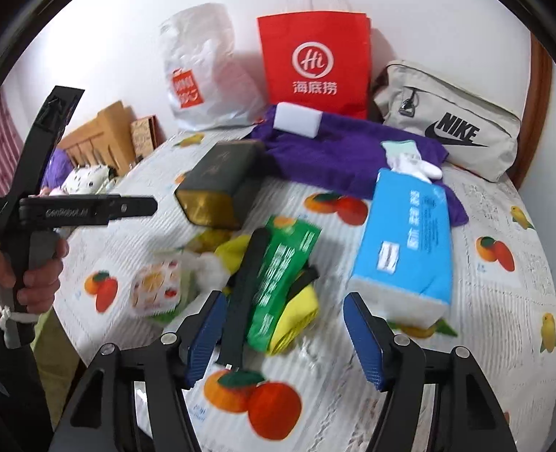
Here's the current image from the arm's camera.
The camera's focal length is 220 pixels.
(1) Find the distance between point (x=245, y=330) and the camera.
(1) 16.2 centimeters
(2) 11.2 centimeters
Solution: (1)
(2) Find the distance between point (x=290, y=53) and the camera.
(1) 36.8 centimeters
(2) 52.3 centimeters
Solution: (1)
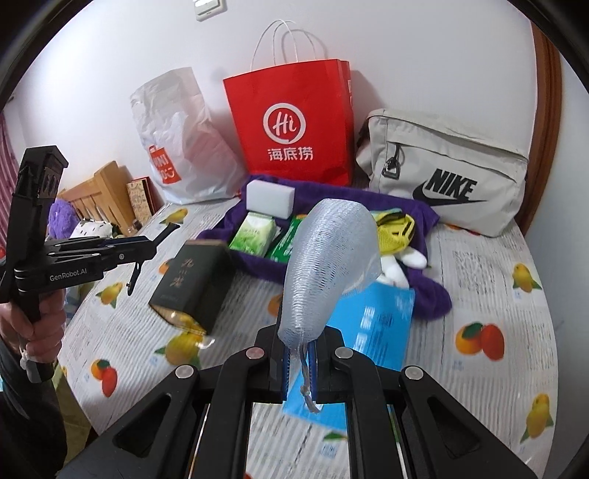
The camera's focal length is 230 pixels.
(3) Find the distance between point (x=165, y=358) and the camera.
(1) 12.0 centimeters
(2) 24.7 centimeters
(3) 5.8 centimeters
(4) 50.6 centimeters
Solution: (2)
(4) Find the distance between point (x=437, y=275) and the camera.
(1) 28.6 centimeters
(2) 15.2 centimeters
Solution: (1)
